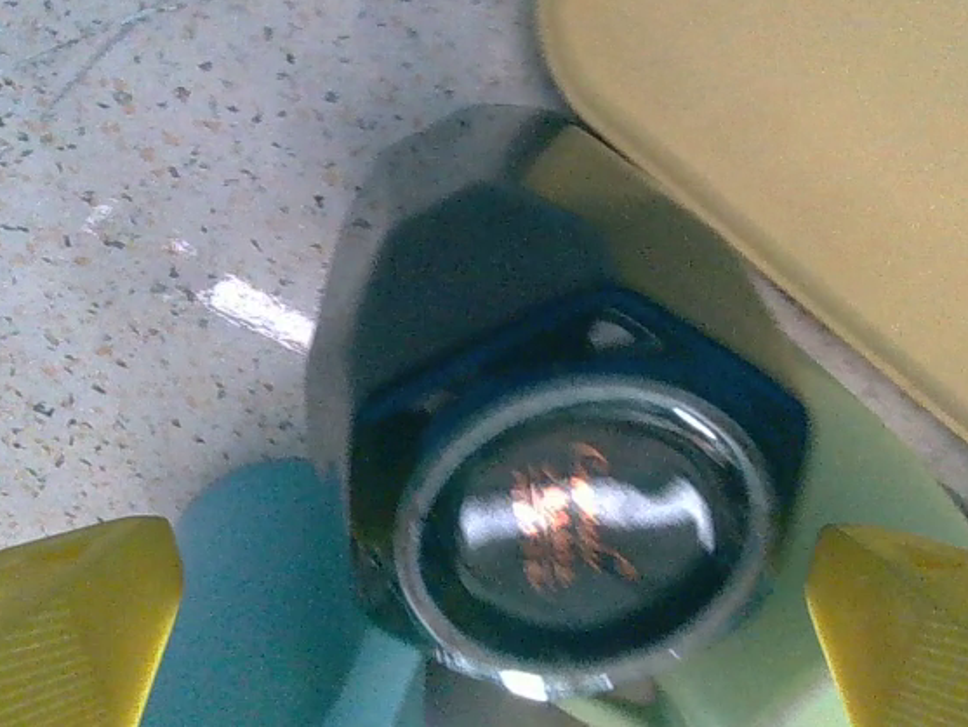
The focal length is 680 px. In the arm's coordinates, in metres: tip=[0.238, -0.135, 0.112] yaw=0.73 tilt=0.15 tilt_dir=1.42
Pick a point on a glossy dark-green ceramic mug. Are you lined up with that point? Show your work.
Glossy dark-green ceramic mug: pixel (569, 501)
Going straight down, the gripper lands at: (490, 557)
Error right in the image ~ 0.009 m
Error up in the image ~ 0.016 m
Image right, in the arm's axes = (cos(yaw), sin(yaw)) = (cos(0.73), sin(0.73)) = (0.745, 0.667)
Image up, in the arm's axes = (-sin(yaw), cos(yaw)) = (-0.667, 0.745)
Move = error right * image right + error up * image up = 0.009 * (0.745, 0.667) + 0.016 * (-0.667, 0.745) = (-0.004, 0.018) m
New position = tip + move = (0.238, -0.135) + (-0.004, 0.018) = (0.234, -0.117) m
Distance to move = sqrt((-0.004)**2 + 0.018**2) = 0.018 m
Lined up (within 0.02 m)? 0.018 < 0.02, so yes
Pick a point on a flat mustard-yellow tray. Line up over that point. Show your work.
Flat mustard-yellow tray: pixel (829, 117)
Going straight down, the gripper lands at: (490, 557)
Error right in the image ~ 0.100 m
Error up in the image ~ 0.047 m
Image right, in the arm's axes = (cos(yaw), sin(yaw)) = (cos(0.73), sin(0.73)) = (0.745, 0.667)
Image up, in the arm's axes = (-sin(yaw), cos(yaw)) = (-0.667, 0.745)
Move = error right * image right + error up * image up = 0.100 * (0.745, 0.667) + 0.047 * (-0.667, 0.745) = (0.043, 0.102) m
New position = tip + move = (0.238, -0.135) + (0.043, 0.102) = (0.281, -0.033) m
Distance to move = sqrt(0.043**2 + 0.102**2) = 0.111 m
Lined up already (within 0.02 m)? 0.111 >= 0.02, so no
